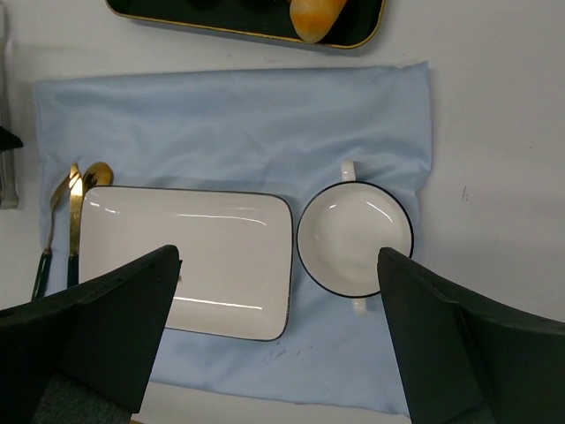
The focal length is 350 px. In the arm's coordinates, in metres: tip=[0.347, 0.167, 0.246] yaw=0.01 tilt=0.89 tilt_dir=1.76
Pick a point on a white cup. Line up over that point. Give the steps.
White cup: at (355, 237)
Going straight down, the gripper lands at: (329, 229)
Gap right in the image ≈ 0.026 m
Gap up in the image ≈ -0.008 m
Image right, in the arm's axes = (cos(yaw), sin(yaw)) = (cos(0.01), sin(0.01)) = (1.000, 0.010)
Image up, in the arm's axes = (-sin(yaw), cos(yaw)) = (-0.010, 1.000)
Move = gap right · image right + gap up · image up = 0.026 · (1.000, 0.010) + (-0.008) · (-0.010, 1.000) = (0.026, -0.008) m
New position = tip + move = (0.347, 0.167) + (0.026, -0.008) = (0.373, 0.159) m
Length of the move = √(0.026² + (-0.008)²) = 0.027 m
Lined up before the move (within 0.02 m)? 0.027 ≥ 0.02, so no
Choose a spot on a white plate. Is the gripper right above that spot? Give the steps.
White plate: at (190, 261)
Going straight down, the gripper lands at: (329, 229)
Gap right in the image ≈ -0.157 m
Gap up in the image ≈ -0.038 m
Image right, in the arm's axes = (cos(yaw), sin(yaw)) = (cos(0.01), sin(0.01)) = (1.000, 0.010)
Image up, in the arm's axes = (-sin(yaw), cos(yaw)) = (-0.010, 1.000)
Move = gap right · image right + gap up · image up = -0.157 · (1.000, 0.010) + (-0.038) · (-0.010, 1.000) = (-0.157, -0.040) m
New position = tip + move = (0.347, 0.167) + (-0.157, -0.040) = (0.190, 0.127) m
Length of the move = √((-0.157)² + (-0.040)²) = 0.162 m
Lined up (within 0.02 m)? 0.162 ≥ 0.02, so no
